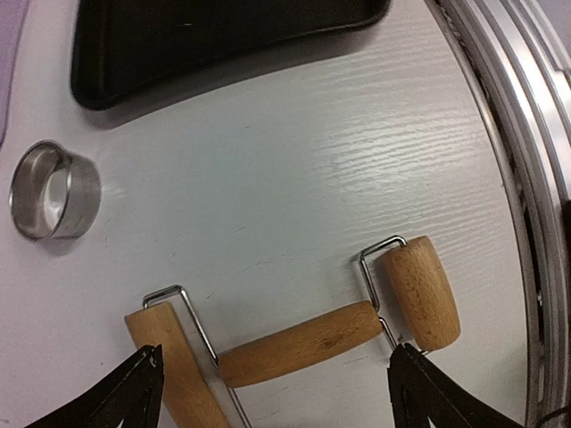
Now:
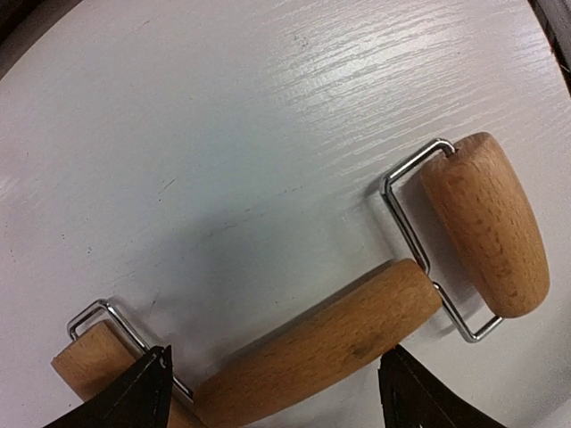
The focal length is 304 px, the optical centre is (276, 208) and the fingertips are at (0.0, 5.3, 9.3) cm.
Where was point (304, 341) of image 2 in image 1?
[297, 332]
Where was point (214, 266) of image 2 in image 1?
[253, 283]
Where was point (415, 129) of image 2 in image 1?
[389, 228]
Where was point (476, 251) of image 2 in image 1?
[406, 300]
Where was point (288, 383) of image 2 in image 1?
[283, 355]
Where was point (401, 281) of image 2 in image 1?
[359, 309]
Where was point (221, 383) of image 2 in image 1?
[242, 352]
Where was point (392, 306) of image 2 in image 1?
[351, 321]
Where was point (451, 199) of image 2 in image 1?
[394, 268]
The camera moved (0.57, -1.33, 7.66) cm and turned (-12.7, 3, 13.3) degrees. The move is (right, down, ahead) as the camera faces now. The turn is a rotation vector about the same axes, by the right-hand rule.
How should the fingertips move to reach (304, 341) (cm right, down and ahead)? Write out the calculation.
In image 1: (297, 332)
Lens distortion: small
With the camera's turn undone = (297, 332) rotated by (12.7, -3, -13.3) degrees = (299, 253)
Disparity in y = 253 - 341 = -88 px
Pixels from centre = 253 - 208 = 45 px
Depth = (focal length * move down - pixels from centre * move ahead) / disparity = (304 * (-1.33) - 45 * 7.66) / (-88) = (-404.32 - 344.7) / (-88) = -749.02 / (-88) = 8.5 cm
Right of the camera: about 0.8 cm
Down from the camera: about 4.0 cm
From the fingertips = (right, down, depth) - fingertips = (0.8, 4.0, 8.5) - (0.0, 5.3, 9.3) = (0.8, -1.3, -0.8) cm
If I closed now, would that point be between the fingertips? maybe
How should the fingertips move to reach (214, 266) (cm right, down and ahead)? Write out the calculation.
In image 1: (253, 283)
Lens distortion: small
With the camera's turn undone = (253, 283) rotated by (12.7, -3, -13.3) degrees = (248, 220)
Disparity in y = 220 - 266 = -46 px
Pixels from centre = 220 - 208 = 12 px
Depth = (focal length * move down - pixels from centre * move ahead) / disparity = (304 * (-1.33) - 12 * 7.66) / (-46) = (-404.32 - 91.92) / (-46) = -496.24 / (-46) = 10.8 cm
Right of the camera = (x - centre x) * depth / focal length = (214 - 276) * 10.8 / 304 = -2.2 cm
Down from the camera = (y - centre y) * depth / focal length = (266 - 208) * 10.8 / 304 = 2.1 cm
From the fingertips = (right, down, depth) - fingertips = (-2.2, 2.1, 10.8) - (0.0, 5.3, 9.3) = (-2.2, -3.2, 1.5) cm
If I closed now, would that point be between the fingertips? no
